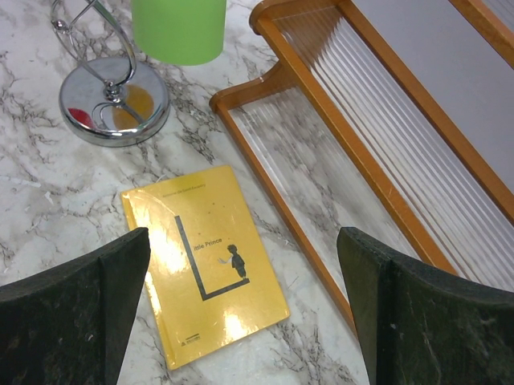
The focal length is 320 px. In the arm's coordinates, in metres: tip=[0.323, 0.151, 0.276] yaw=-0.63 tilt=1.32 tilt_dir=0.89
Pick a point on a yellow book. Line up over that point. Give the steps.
Yellow book: pixel (214, 292)
Going straight down, the gripper lands at: (204, 296)
Gap right in the image: about 0.011 m
Gap up in the image: about 0.005 m
Image right, in the arm's axes = (cos(yaw), sin(yaw)) = (cos(-0.63), sin(-0.63)) = (0.808, -0.589)
Image up, in the arm's axes = (-sin(yaw), cos(yaw)) = (0.589, 0.808)
Move = gap right * image right + gap up * image up = 0.011 * (0.808, -0.589) + 0.005 * (0.589, 0.808) = (0.012, -0.002) m
New position = tip + move = (0.323, 0.151) + (0.012, -0.002) = (0.335, 0.149) m
Distance to move = sqrt(0.012^2 + (-0.002)^2) = 0.012 m
Already lined up (within 0.02 m)? 0.012 < 0.02, so yes
